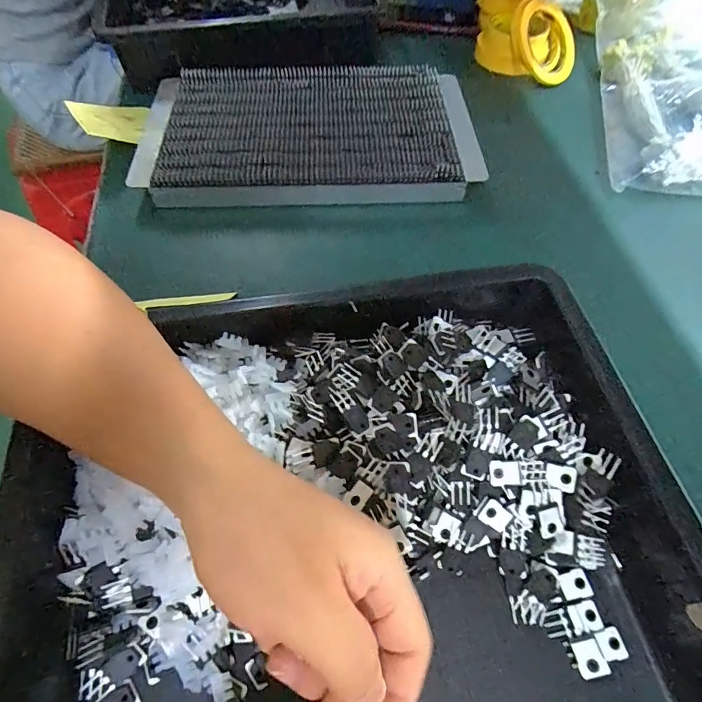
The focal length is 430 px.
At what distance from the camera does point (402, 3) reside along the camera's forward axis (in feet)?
2.52

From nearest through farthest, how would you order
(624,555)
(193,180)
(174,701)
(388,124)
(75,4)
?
(174,701), (624,555), (193,180), (388,124), (75,4)

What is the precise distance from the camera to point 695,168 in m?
0.48

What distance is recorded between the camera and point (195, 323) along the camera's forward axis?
299mm

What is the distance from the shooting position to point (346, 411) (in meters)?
0.28

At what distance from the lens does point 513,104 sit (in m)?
0.59

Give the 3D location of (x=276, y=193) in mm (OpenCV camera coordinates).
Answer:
(-79, -167, 452)

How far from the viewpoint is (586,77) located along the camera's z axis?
0.62 meters

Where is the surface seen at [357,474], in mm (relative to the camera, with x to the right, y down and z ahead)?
(4, 79, 274)

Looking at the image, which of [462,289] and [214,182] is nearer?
[462,289]

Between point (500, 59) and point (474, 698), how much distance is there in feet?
2.41

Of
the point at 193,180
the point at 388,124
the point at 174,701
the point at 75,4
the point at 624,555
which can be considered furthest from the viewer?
the point at 75,4

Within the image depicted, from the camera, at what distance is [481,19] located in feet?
2.19

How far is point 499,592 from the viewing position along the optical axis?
0.884 ft

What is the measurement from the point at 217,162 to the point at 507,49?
1.497ft

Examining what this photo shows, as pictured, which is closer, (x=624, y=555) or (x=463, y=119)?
(x=624, y=555)

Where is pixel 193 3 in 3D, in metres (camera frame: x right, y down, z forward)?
(-0.248, -0.549, 0.672)

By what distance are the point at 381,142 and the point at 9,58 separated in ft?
2.52

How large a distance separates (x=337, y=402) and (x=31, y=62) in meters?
0.94

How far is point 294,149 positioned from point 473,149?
7.93 inches

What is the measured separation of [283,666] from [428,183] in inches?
16.86

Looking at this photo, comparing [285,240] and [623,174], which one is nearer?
[285,240]

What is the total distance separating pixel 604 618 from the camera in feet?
0.86
